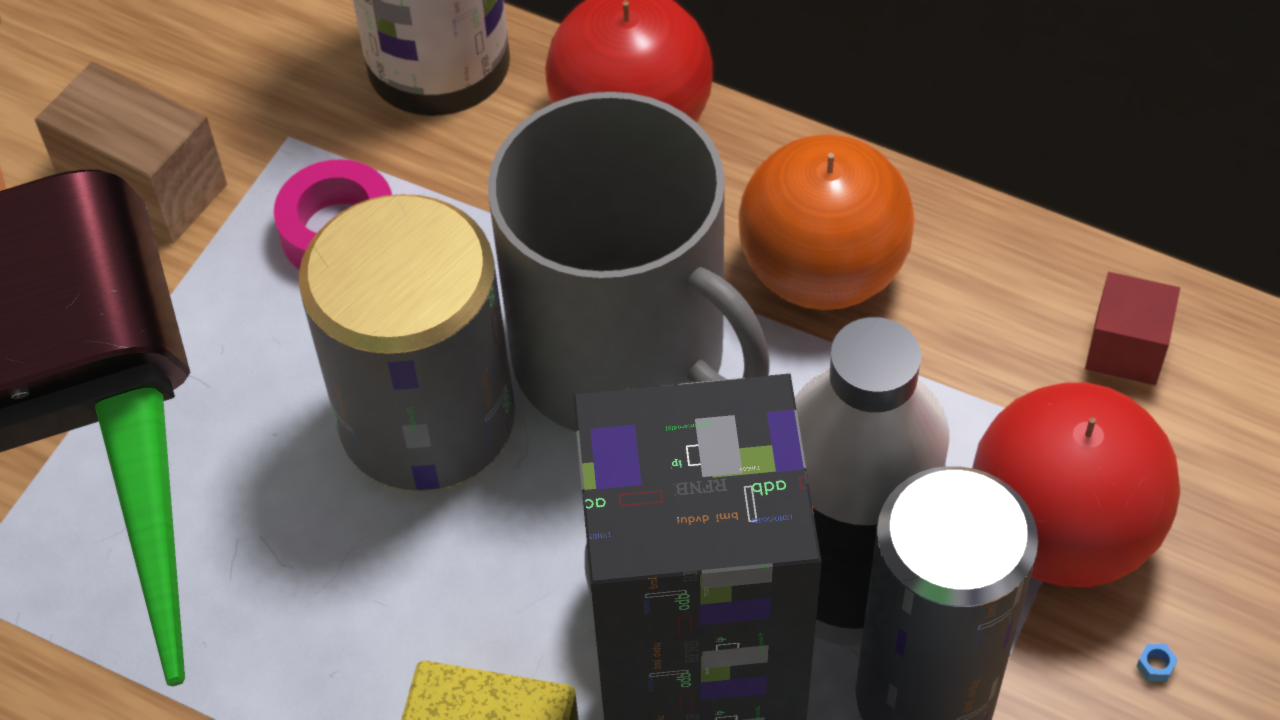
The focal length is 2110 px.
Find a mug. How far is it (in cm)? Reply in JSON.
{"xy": [613, 216], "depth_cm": 89.8}
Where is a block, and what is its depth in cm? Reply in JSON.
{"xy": [1132, 328], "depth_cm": 86.7}
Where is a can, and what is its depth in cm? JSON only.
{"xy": [410, 340], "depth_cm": 77.8}
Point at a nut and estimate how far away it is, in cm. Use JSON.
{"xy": [1160, 653], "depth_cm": 81.5}
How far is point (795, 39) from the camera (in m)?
1.347
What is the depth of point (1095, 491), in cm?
78.0
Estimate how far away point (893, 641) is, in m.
0.727
